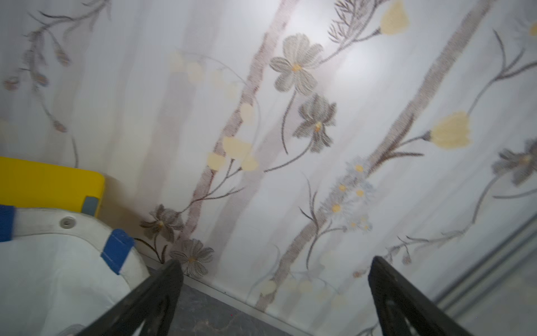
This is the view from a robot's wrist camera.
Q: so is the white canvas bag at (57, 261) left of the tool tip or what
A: yes
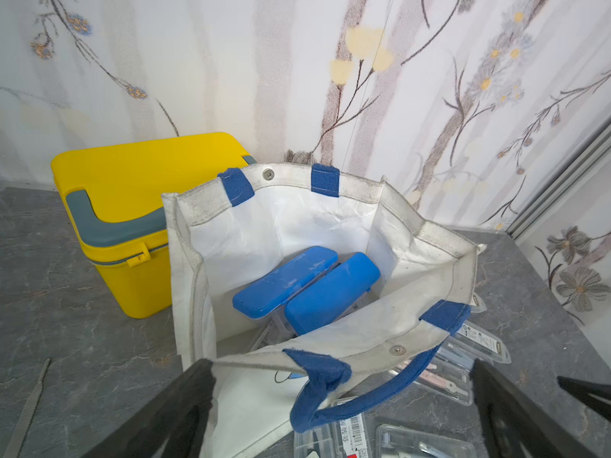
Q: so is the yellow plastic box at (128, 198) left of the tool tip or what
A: yes
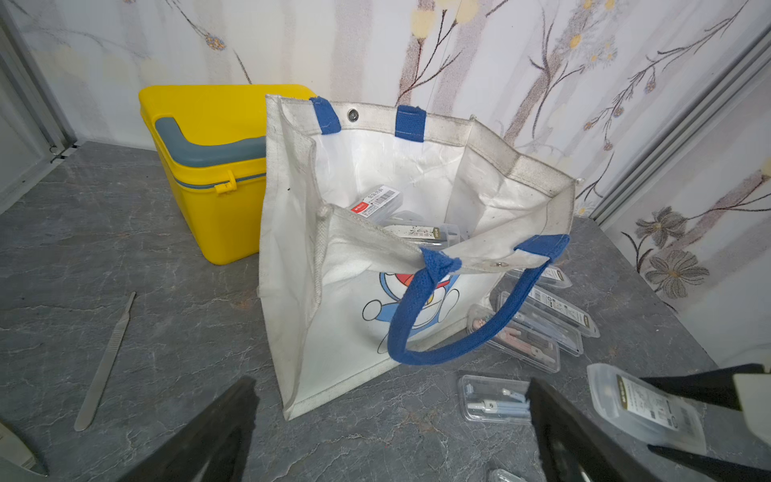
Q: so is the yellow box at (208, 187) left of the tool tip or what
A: yes
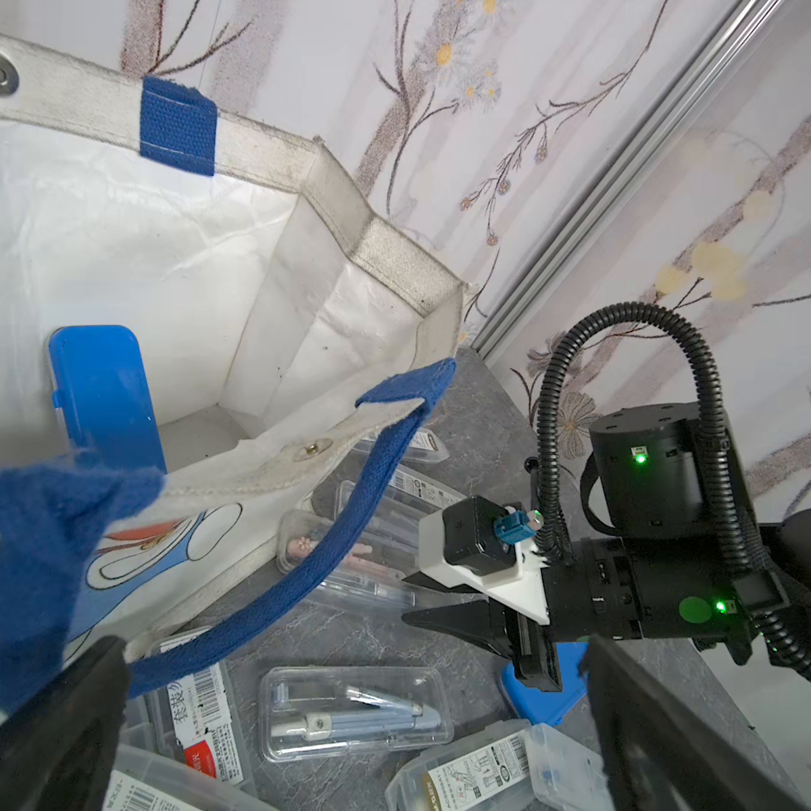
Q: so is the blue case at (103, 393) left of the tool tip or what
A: yes
